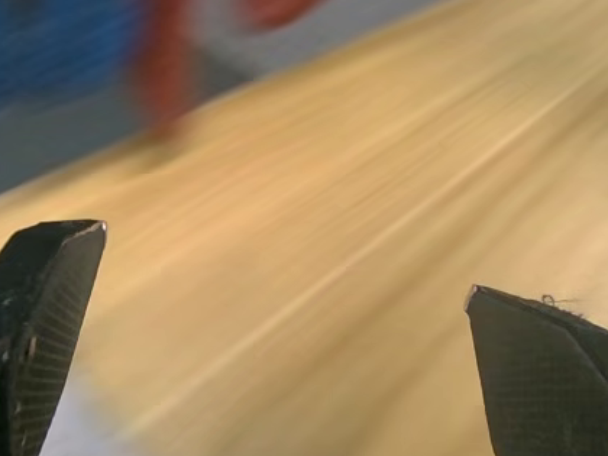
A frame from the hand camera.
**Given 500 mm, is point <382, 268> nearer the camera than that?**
Yes.

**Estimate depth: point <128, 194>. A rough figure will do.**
243 mm.

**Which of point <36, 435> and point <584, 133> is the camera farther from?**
Point <584, 133>.

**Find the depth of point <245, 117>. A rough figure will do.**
308 mm.

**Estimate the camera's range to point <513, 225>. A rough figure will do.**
324 mm.

